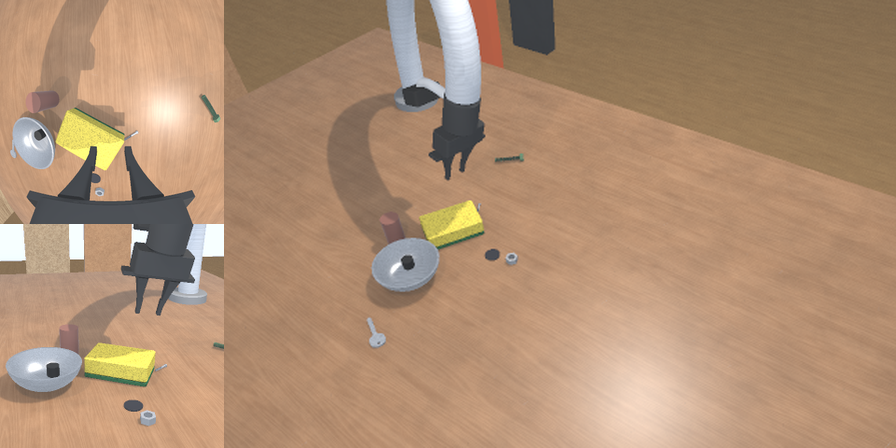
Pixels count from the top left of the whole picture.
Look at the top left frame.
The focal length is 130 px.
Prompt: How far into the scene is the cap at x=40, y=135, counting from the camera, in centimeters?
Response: 19.2cm

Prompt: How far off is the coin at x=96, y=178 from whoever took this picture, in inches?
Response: 8.4in

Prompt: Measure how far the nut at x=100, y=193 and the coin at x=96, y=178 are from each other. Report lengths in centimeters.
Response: 3.8cm

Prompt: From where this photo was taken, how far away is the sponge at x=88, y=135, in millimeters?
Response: 168mm

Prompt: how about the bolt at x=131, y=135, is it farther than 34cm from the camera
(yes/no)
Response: no

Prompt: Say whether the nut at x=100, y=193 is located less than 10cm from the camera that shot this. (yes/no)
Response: no

